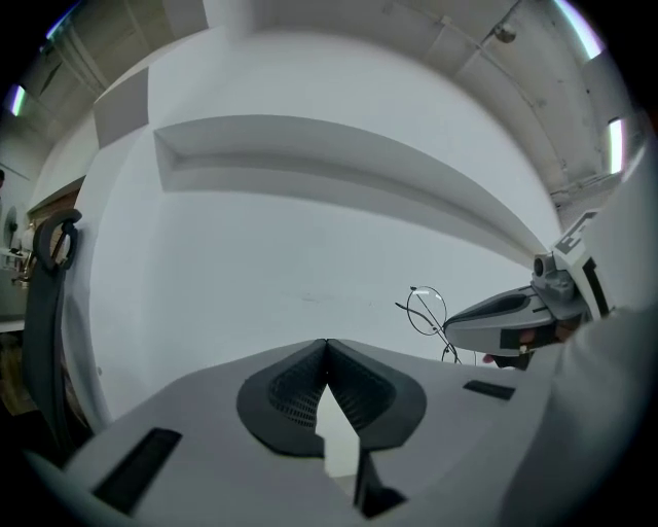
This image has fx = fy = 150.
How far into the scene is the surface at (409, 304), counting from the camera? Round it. 41 centimetres
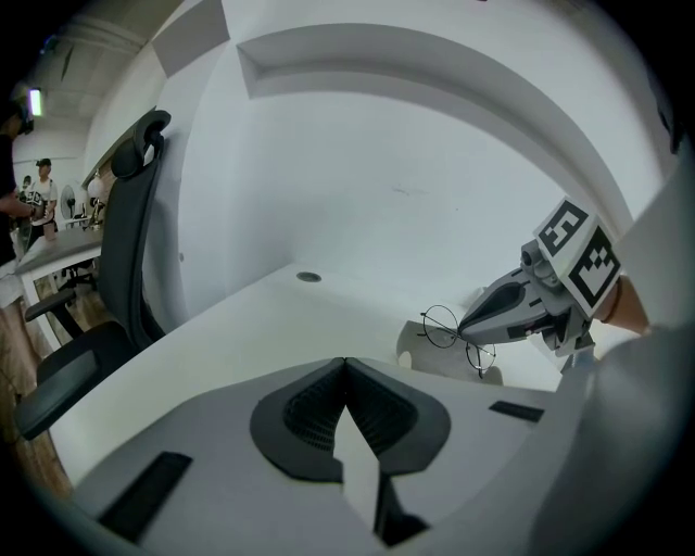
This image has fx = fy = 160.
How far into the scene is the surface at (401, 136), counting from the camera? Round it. 33 centimetres
